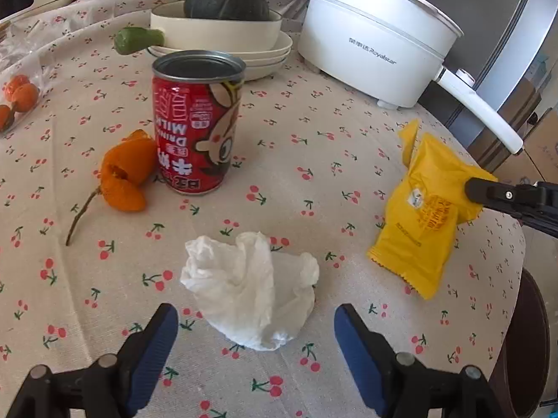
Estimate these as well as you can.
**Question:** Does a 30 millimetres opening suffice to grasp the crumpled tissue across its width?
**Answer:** nope

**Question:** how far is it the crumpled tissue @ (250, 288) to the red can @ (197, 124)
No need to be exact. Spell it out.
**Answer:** eighty-eight millimetres

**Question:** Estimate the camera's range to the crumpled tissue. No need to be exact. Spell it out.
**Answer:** one hundred twenty-nine millimetres

